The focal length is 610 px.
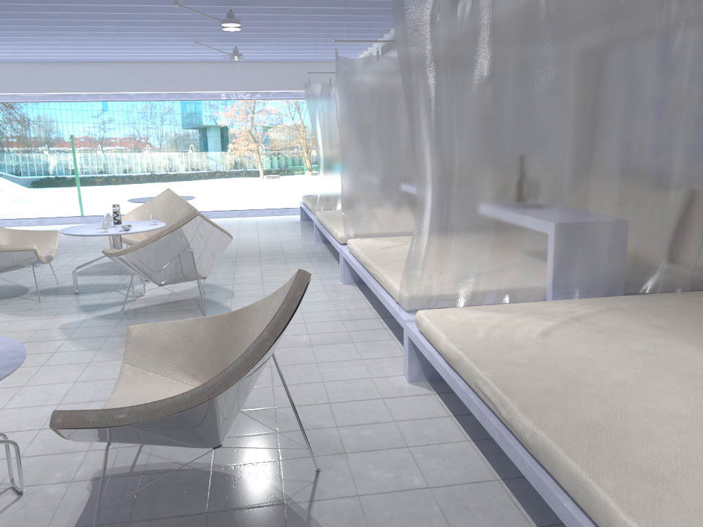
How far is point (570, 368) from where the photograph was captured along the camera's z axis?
2.09m

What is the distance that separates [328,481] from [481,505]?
54cm

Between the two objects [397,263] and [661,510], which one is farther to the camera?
[397,263]

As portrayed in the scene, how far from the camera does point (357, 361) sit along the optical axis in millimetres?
3330

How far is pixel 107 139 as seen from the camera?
36.2 ft

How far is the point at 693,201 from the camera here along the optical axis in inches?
123

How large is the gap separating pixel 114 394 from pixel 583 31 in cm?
260

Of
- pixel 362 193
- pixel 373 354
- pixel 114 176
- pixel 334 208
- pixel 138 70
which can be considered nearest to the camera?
pixel 373 354

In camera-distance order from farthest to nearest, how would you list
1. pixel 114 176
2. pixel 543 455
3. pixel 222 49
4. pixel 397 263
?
pixel 114 176 > pixel 222 49 > pixel 397 263 > pixel 543 455

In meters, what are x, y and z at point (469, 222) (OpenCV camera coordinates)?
(0.58, -0.20, 2.99)

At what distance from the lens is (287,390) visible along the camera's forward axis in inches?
85.0

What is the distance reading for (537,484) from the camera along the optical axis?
5.35 ft

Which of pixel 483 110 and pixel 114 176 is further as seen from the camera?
pixel 114 176

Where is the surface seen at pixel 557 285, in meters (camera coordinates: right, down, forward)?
(1.06, 0.11, 3.12)

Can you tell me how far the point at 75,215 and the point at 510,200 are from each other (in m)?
10.1

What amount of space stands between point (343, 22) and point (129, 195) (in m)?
6.32

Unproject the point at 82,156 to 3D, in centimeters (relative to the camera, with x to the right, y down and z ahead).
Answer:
(-488, -193, 1102)

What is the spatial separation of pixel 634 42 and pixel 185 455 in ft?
9.08

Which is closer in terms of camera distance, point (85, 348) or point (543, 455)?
point (543, 455)

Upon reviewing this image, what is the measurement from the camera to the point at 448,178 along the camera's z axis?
293 cm

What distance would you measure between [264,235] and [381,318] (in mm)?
4221

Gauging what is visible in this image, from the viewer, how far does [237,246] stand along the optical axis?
7184mm

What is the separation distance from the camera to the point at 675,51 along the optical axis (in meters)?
2.96
